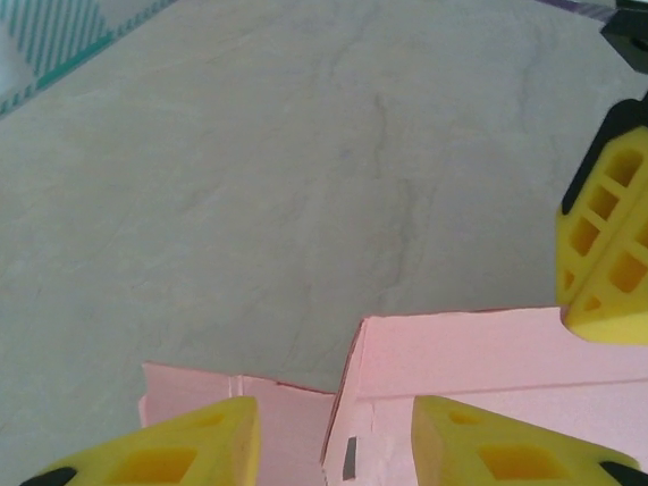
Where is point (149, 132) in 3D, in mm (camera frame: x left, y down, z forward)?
(140, -89, 359)

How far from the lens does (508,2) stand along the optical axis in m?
0.483

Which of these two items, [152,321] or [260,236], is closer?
[152,321]

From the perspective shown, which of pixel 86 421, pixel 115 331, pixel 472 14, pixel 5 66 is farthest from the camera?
pixel 472 14

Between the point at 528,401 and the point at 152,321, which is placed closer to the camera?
the point at 528,401

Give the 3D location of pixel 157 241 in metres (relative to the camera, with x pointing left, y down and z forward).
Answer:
(0.113, -0.001, 0.303)

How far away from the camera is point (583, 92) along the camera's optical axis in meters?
0.401

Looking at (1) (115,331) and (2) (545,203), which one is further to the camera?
(2) (545,203)

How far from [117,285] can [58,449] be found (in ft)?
0.317

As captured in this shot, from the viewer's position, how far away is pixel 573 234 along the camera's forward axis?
0.142 m

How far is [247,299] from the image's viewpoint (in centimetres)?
28.1

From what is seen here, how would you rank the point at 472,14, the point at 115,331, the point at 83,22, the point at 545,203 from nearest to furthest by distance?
the point at 115,331, the point at 545,203, the point at 83,22, the point at 472,14

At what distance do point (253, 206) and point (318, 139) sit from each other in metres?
0.083

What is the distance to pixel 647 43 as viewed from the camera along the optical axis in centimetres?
12.7

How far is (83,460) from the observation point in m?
0.066

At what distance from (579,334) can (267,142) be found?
274 mm

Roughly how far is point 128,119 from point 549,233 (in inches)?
13.31

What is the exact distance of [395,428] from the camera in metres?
0.163

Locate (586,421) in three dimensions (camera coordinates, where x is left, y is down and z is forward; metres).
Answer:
(-0.098, 0.067, 0.162)

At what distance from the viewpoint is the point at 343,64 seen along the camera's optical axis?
1.358ft

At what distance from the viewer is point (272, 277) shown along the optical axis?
0.289 m

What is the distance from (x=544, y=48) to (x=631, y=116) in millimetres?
369

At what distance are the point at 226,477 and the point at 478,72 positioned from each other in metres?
0.428
